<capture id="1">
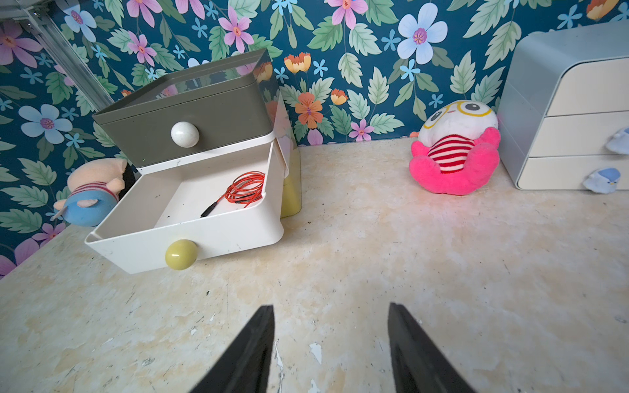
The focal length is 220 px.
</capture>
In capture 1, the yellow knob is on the left.
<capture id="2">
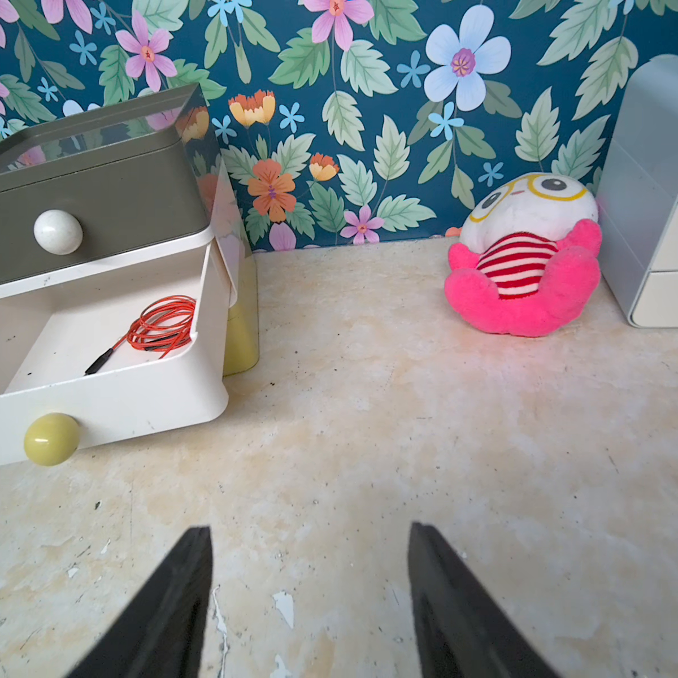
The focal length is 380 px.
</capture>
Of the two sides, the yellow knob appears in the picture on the left.
